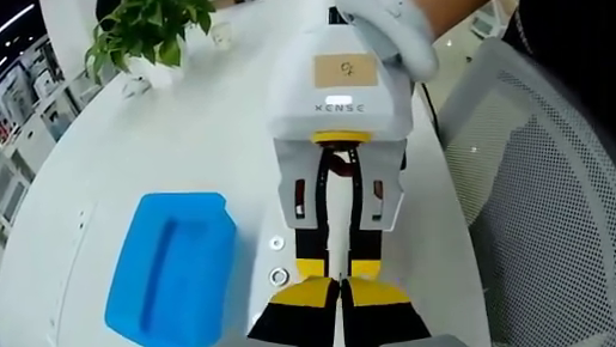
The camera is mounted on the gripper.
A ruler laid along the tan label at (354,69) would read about 24 mm.
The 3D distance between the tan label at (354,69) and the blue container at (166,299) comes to 283 mm.
